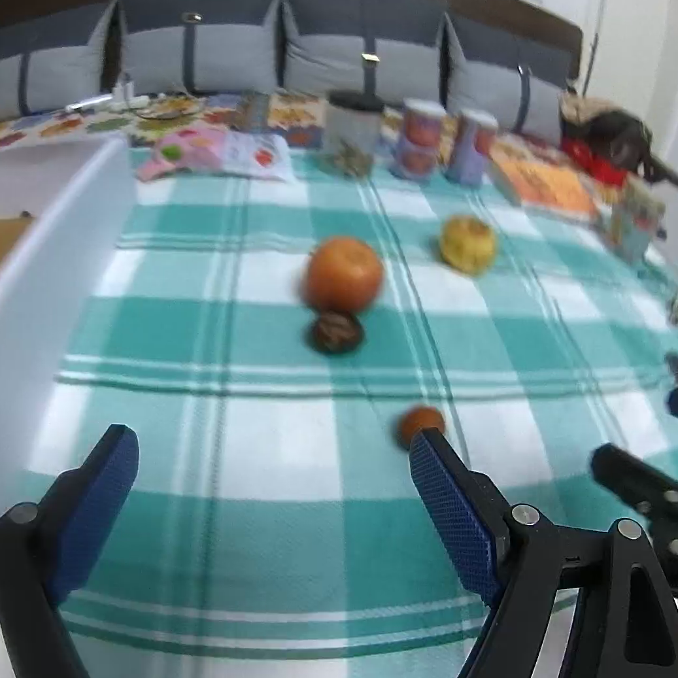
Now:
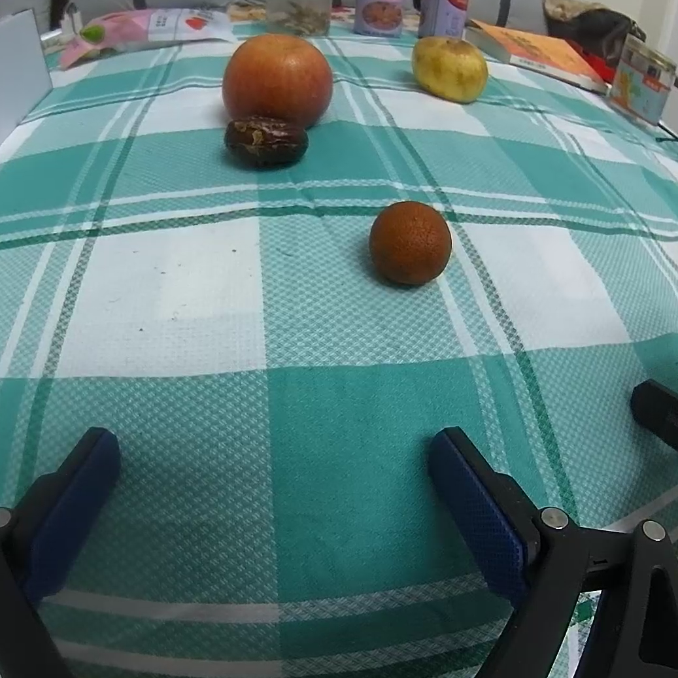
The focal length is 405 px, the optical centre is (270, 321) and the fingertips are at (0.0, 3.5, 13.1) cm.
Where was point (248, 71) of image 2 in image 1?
[326, 276]
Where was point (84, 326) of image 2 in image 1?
[233, 466]
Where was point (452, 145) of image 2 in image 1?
[459, 327]
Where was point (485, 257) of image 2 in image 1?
[465, 430]
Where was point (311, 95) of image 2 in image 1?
[368, 297]
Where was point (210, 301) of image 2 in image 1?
[308, 457]
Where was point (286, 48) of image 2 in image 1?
[354, 258]
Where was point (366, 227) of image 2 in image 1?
[397, 412]
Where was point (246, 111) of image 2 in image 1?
[324, 307]
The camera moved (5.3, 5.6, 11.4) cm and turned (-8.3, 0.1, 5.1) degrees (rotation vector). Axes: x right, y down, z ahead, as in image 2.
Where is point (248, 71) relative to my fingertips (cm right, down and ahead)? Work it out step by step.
Same point in image 1: (326, 276)
Lens distortion: too large to triangulate
Depth by eye: about 19.8 cm
Right of the camera: about -1.3 cm
Down from the camera: about -14.2 cm
Offset = (right, down, depth) - fingertips = (-1.3, -14.2, 19.8) - (0.0, 3.5, 13.1) = (-1.3, -17.7, 6.7) cm
Between the fingers? no
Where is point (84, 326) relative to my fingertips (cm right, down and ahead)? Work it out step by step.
Same point in image 1: (233, 466)
Lens distortion: too large to triangulate
Depth by eye: about 14.2 cm
Right of the camera: about -7.1 cm
Down from the camera: about 0.2 cm
Offset = (right, down, depth) - fingertips = (-7.1, 0.2, 14.2) - (0.0, 3.5, 13.1) = (-7.1, -3.3, 1.1) cm
Between the fingers? no
